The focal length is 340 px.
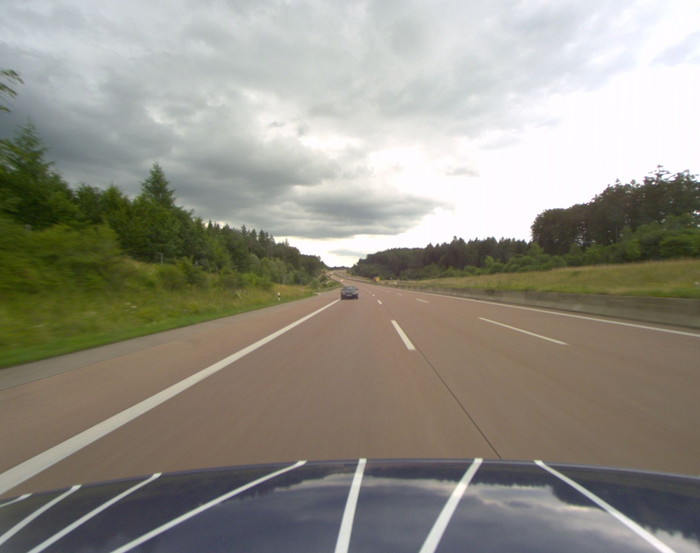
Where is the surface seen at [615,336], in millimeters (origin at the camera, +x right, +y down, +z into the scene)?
(7334, 1646, 9057)

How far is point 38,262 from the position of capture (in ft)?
48.0

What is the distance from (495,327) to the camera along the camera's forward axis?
38.2ft

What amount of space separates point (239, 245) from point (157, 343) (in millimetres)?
46802

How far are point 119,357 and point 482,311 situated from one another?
607 inches

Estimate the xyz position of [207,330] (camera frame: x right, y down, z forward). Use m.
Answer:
(-5.54, 2.13, 13.61)

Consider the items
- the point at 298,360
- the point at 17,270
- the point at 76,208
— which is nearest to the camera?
the point at 298,360

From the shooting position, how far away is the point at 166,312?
722 inches

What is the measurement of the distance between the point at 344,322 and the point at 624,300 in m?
10.5

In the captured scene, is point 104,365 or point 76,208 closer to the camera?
point 104,365

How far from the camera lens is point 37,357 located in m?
8.33

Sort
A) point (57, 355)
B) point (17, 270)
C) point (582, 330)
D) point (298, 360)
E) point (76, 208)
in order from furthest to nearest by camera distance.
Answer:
1. point (76, 208)
2. point (17, 270)
3. point (582, 330)
4. point (57, 355)
5. point (298, 360)

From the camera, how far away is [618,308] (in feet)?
40.1

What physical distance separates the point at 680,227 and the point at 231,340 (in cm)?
9786

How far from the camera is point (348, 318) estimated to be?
16.5 metres

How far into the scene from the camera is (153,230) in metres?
34.4

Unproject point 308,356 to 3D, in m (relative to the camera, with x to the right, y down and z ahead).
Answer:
(-0.94, 1.87, 7.98)

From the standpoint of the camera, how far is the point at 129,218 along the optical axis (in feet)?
110

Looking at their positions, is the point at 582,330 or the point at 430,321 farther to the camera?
the point at 430,321

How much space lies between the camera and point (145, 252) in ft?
111

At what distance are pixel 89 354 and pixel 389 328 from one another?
28.8 feet

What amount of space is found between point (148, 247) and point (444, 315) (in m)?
30.4

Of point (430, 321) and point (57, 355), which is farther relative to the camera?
point (430, 321)
